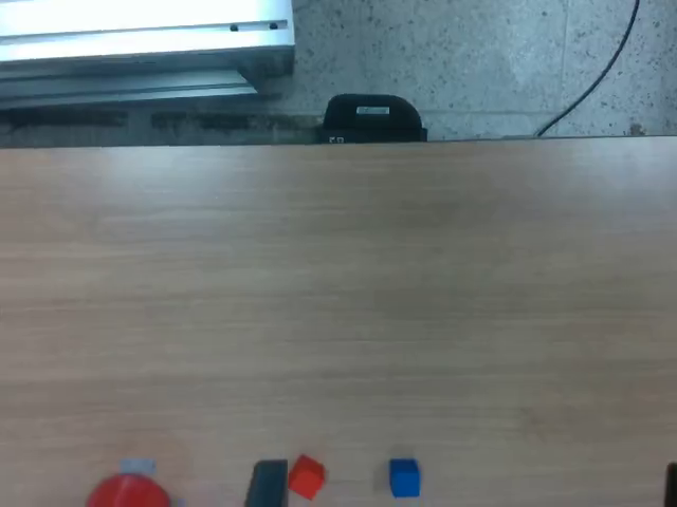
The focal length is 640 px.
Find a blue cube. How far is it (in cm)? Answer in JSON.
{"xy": [405, 475], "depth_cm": 61.0}
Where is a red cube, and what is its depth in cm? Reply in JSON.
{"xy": [307, 475], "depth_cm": 60.3}
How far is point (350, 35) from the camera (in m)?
1.260
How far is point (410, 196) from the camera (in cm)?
58.4
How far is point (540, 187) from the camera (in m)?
0.590
